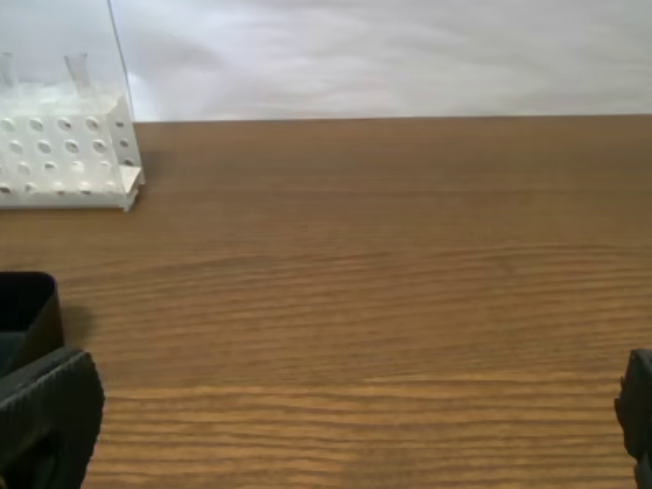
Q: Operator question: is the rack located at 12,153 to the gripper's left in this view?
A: Yes.
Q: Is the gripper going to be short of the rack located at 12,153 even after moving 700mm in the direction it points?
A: No.
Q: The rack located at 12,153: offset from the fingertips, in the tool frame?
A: Left 289mm; down 89mm; forward 331mm.
